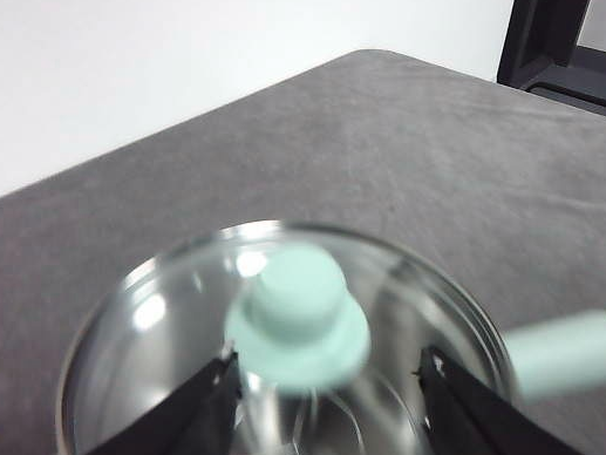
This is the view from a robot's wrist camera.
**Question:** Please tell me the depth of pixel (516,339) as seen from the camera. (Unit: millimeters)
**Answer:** 240mm or so.

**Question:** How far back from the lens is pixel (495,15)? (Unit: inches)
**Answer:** 49.2in from the camera.

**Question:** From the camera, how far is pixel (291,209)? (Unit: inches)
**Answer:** Roughly 20.3in.

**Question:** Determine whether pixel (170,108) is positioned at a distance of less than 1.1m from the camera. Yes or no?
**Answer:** yes

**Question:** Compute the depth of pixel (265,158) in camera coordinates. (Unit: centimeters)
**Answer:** 58.7cm or so.

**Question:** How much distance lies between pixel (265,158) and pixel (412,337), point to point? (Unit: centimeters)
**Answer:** The distance is about 39.4cm.

